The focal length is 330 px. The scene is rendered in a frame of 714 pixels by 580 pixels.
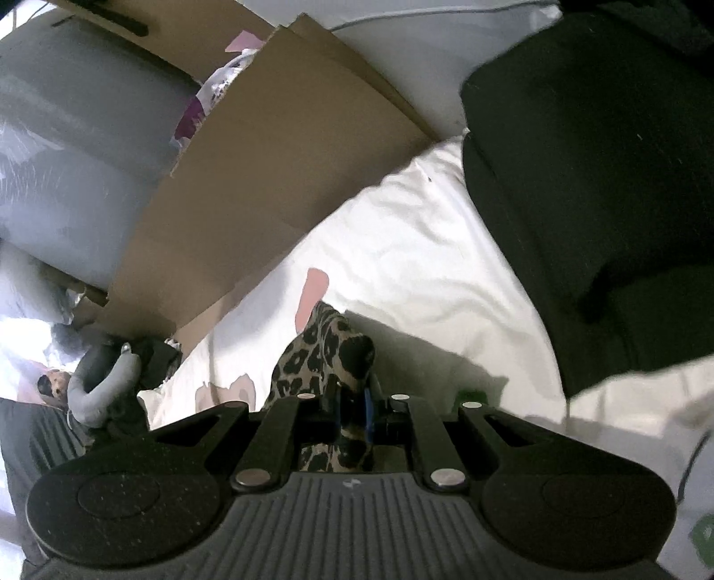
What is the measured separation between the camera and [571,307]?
0.527 ft

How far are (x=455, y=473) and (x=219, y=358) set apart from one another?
485 mm

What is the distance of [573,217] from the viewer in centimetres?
15.7

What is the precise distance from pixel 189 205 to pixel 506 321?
1.344 feet

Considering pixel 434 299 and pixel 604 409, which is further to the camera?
pixel 434 299

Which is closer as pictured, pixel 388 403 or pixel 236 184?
pixel 388 403

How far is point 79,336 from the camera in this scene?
682 mm

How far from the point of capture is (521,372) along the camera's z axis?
0.612 ft

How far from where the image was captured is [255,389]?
1.238ft

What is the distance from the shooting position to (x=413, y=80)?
267mm

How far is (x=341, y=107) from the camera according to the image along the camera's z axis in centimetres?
28.2

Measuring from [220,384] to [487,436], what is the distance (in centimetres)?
45.4

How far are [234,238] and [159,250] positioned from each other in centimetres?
15.4

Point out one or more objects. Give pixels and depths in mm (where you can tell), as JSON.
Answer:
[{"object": "leopard-print garment", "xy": [321, 353]}, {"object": "flattened cardboard sheet", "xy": [268, 179], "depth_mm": 361}]

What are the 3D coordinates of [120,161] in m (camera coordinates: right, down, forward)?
(-0.383, -0.234, 0.386)

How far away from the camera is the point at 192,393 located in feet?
1.66

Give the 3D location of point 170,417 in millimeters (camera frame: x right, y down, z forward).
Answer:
(-368, 210, 541)

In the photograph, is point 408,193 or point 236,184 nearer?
point 408,193
